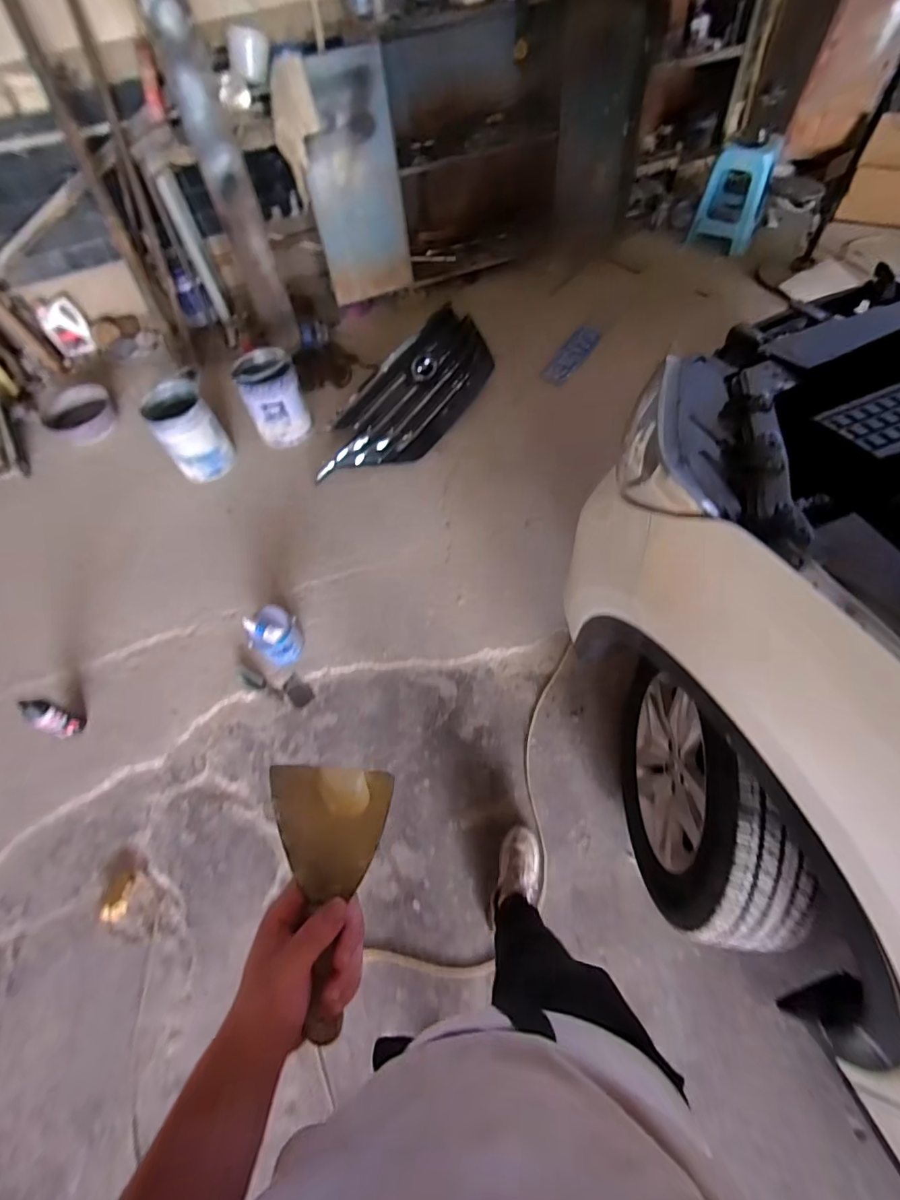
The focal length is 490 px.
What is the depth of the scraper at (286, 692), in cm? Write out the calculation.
Edges: (241, 669), (313, 700)
Real size across the line of sight ≈ 29.4 cm
Size in the image = √((313 - 241)² + (700 - 669)²) = 78 px
Depth = focal length × real size / size in the image = 490 × 29.4 / 78 = 184.7 cm
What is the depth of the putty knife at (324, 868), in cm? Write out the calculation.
Edges: (329, 767), (329, 1044)
Real size across the line of sight ≈ 20.5 cm
Size in the image = 1044 - 767 = 277 px
Depth = focal length × real size / size in the image = 490 × 20.5 / 277 = 36.3 cm
